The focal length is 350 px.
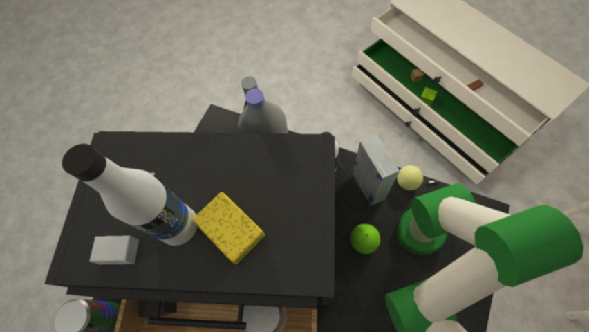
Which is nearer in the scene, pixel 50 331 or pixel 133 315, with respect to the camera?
pixel 133 315

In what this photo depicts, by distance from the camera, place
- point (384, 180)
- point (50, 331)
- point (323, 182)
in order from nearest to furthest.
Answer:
point (323, 182) → point (384, 180) → point (50, 331)

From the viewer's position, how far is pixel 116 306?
721mm

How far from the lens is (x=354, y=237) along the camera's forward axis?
0.717 metres

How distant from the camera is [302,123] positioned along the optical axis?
1.804m

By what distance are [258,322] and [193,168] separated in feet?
0.932

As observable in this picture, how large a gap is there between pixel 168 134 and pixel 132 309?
0.351 meters

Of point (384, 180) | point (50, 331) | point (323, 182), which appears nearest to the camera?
point (323, 182)

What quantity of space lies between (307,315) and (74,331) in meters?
0.422

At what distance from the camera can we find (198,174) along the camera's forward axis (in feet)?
1.804

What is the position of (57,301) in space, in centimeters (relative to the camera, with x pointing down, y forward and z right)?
(59.3, 152.1, -103.2)

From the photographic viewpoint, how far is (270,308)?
0.598 metres

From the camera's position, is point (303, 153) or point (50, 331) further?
point (50, 331)

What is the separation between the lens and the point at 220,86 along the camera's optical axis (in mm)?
1942

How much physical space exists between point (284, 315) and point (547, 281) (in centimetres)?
133.3

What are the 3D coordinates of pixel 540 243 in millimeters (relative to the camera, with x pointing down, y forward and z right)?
(87, 382, 277)

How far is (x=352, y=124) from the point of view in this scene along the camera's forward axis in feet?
5.838

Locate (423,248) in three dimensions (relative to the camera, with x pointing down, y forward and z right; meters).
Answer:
(0.171, 0.711, 0.268)

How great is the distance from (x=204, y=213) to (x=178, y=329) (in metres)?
0.349

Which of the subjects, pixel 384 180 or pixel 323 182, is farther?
pixel 384 180

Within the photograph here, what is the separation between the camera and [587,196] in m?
1.541

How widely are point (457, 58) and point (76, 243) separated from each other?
1.524m

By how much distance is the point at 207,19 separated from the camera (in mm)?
2163
